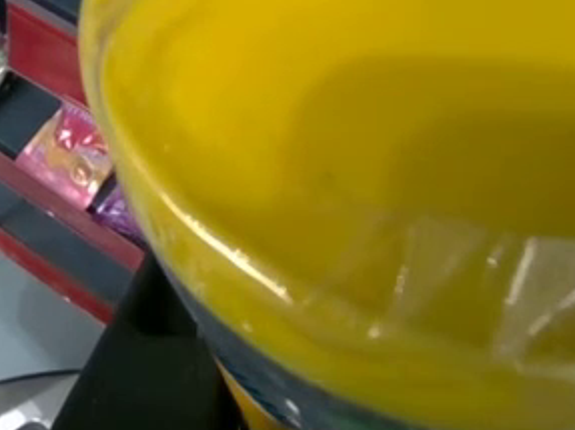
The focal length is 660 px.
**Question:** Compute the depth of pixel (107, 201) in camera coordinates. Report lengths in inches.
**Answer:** Relative to the camera, pixel (107, 201) sits at a depth of 29.7 inches.

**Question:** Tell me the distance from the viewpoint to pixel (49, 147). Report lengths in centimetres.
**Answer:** The estimated depth of pixel (49, 147) from the camera is 78.0 centimetres.

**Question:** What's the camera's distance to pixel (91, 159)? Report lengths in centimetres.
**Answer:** Pixel (91, 159) lies at roughly 76.8 centimetres from the camera.

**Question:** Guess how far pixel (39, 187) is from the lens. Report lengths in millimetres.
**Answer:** Looking through the camera, pixel (39, 187) is about 788 millimetres away.

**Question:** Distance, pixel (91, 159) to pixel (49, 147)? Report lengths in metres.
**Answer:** The segment joining pixel (91, 159) and pixel (49, 147) has a length of 0.056 metres.

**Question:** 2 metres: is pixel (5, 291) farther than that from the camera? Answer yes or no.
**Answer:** No

